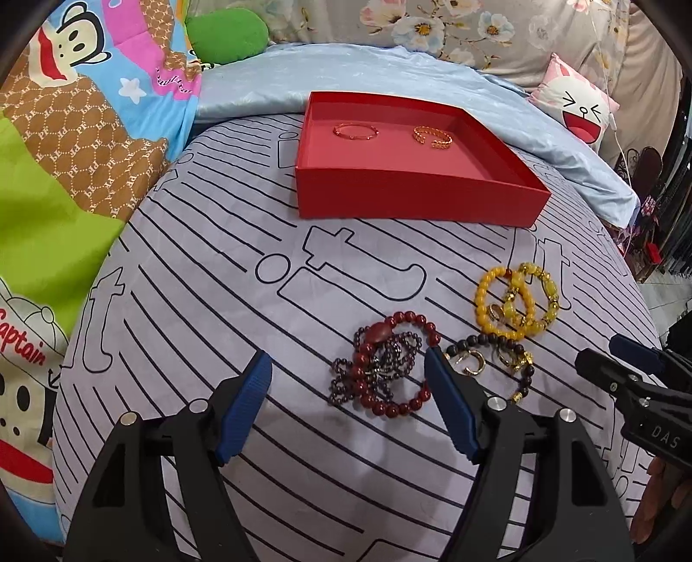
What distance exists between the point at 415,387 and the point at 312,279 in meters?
0.098

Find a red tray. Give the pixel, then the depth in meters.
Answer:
[414, 194], 0.199 meters

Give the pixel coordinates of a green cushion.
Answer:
(227, 34)

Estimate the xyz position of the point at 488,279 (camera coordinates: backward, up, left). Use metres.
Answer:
(-0.187, 0.001, -0.111)

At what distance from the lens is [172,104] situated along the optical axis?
30.9 centimetres

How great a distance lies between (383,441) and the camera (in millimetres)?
125

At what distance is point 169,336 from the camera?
147mm

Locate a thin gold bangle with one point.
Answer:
[355,131]

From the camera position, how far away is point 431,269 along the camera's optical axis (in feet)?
0.635

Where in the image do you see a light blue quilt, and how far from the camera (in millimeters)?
[346, 69], 484 millimeters

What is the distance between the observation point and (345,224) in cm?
21.5

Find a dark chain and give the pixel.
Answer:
[386,368]

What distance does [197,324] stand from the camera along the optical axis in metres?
0.155

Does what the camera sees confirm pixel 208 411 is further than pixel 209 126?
No

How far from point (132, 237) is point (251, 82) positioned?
0.387m

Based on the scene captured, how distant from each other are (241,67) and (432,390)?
832mm

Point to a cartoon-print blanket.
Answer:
(87, 108)

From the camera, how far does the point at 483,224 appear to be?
0.755 feet

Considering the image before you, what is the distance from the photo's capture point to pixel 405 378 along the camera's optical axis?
0.147m

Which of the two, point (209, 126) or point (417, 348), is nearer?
point (417, 348)

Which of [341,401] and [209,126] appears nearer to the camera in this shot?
[341,401]

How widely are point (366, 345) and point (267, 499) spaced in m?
0.104

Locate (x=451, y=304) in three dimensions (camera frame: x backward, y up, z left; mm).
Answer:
(-178, -17, -74)
